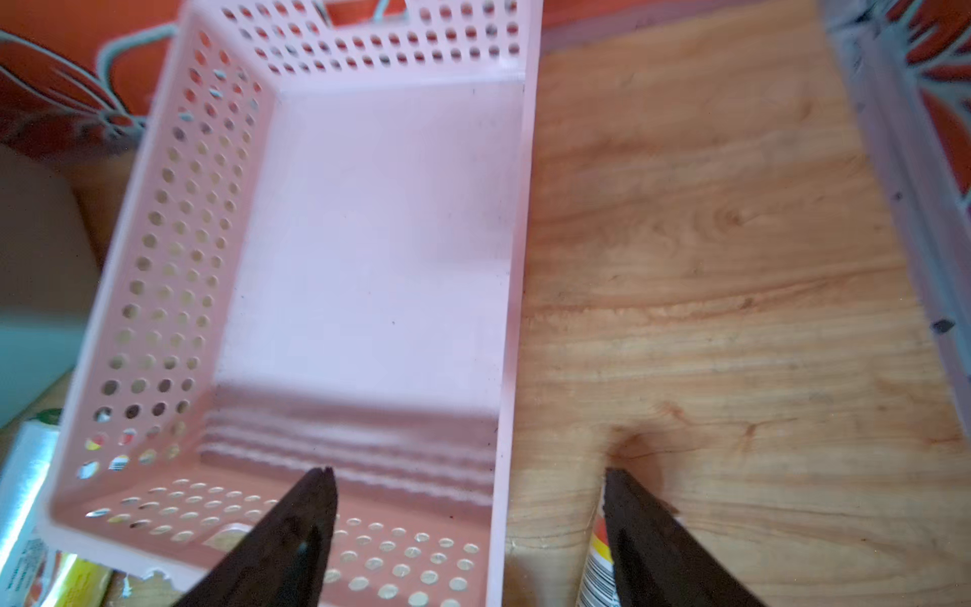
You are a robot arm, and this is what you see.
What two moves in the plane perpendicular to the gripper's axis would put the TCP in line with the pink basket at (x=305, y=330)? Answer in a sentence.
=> The alignment correction needed for the pink basket at (x=305, y=330) in the end effector's frame is 0.137m to the left and 0.054m down.
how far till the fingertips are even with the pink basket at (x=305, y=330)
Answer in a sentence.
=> Ignoring sideways offset, the pink basket at (x=305, y=330) is ahead of the fingertips along the approach axis by 0.166m.
